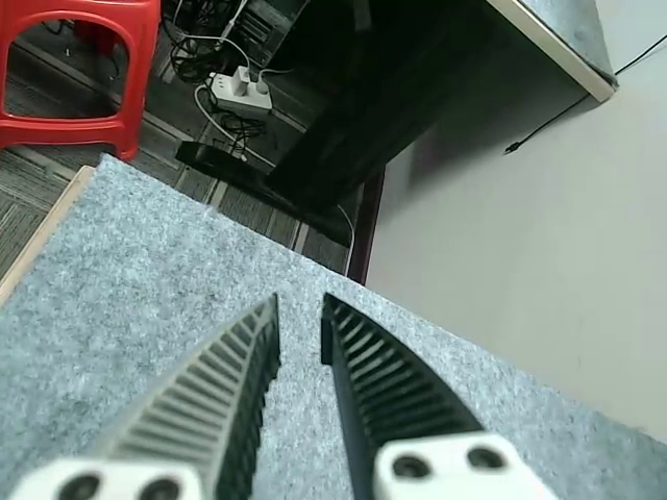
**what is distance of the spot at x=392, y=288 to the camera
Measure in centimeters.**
Looks like 121.3cm.

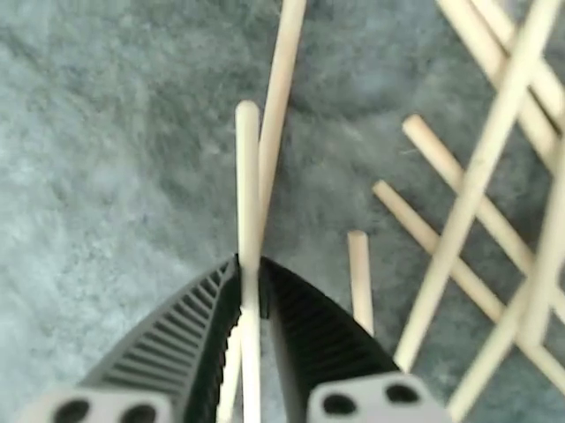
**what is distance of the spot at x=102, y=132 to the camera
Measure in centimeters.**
Looks like 13.7cm.

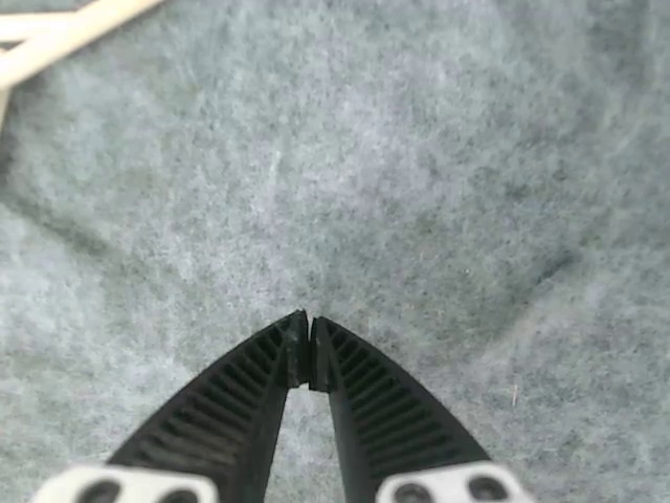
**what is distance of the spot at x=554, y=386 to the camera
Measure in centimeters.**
Looks like 13.7cm.

